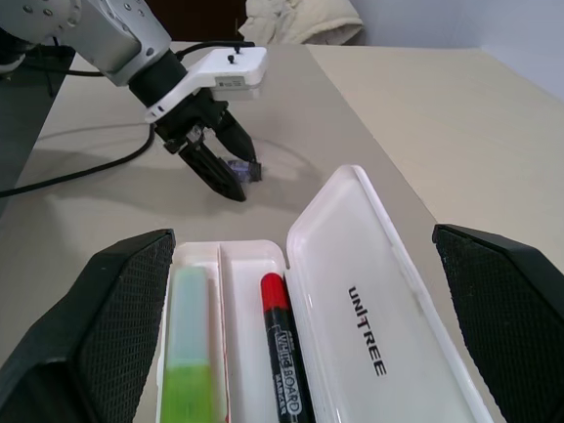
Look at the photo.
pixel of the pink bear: Not in view.
